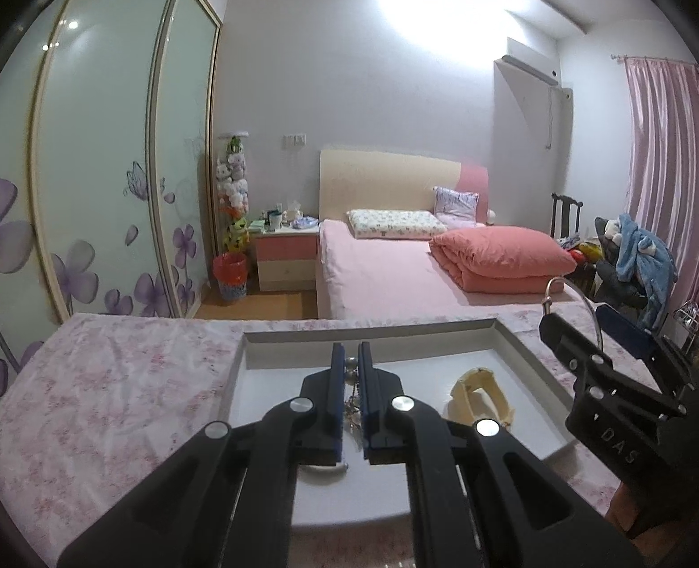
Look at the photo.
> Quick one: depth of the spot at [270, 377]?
I'd estimate 27.1 cm.
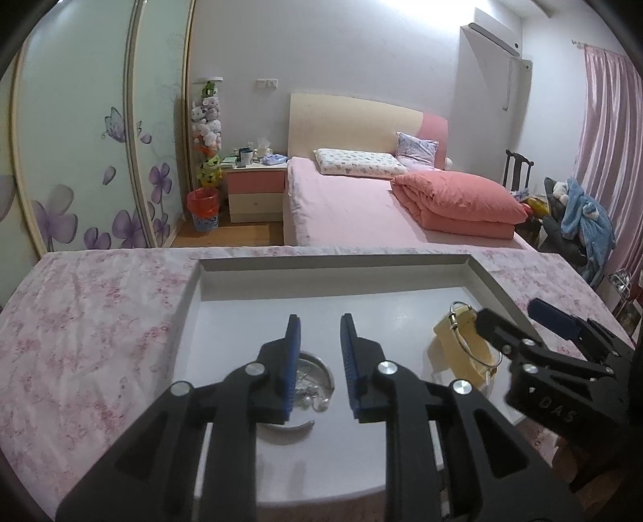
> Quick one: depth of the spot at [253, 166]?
I'd estimate 165.8 cm.
